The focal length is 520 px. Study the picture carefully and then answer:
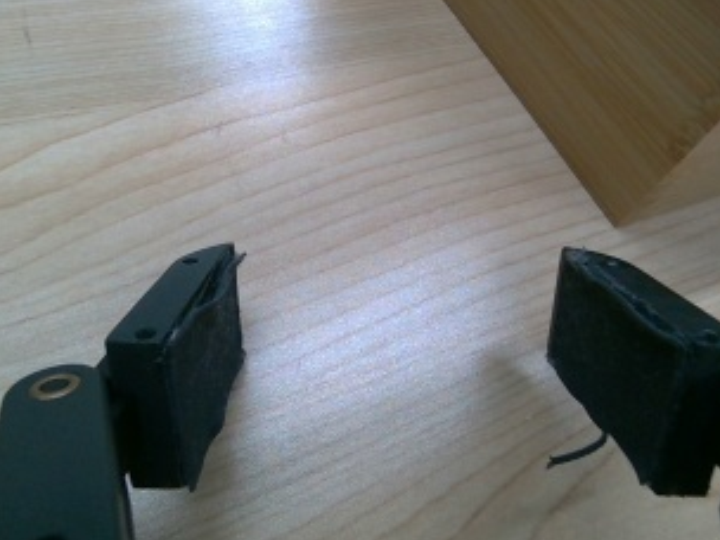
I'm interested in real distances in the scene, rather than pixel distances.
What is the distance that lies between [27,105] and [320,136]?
0.08 m

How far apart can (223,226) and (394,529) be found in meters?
0.07

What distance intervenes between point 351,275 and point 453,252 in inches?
1.03

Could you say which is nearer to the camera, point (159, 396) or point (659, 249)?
point (159, 396)

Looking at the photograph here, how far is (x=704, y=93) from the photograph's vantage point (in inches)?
4.11

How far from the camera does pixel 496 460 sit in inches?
4.04

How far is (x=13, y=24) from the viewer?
14.4cm

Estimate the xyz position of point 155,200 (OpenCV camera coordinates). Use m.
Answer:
(-0.049, -0.017, 0.122)

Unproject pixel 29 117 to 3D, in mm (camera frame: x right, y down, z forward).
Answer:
(-85, -39, 129)

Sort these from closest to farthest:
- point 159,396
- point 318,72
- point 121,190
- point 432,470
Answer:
1. point 159,396
2. point 432,470
3. point 121,190
4. point 318,72

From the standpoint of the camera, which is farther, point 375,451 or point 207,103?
point 207,103

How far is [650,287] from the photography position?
78 mm

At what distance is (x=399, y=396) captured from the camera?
107mm

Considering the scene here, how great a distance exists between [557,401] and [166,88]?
12.6 cm

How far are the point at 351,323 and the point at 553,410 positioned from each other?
0.05 m

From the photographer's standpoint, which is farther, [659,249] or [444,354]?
[659,249]

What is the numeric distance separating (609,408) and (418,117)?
9.6cm

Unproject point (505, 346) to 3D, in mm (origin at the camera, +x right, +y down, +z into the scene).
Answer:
(32, 17, 115)

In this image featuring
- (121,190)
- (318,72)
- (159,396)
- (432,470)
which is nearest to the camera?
(159,396)

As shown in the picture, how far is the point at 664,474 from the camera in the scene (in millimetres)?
69

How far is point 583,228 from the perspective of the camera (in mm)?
134

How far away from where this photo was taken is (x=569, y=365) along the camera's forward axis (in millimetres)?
90

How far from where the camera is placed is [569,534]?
97 mm
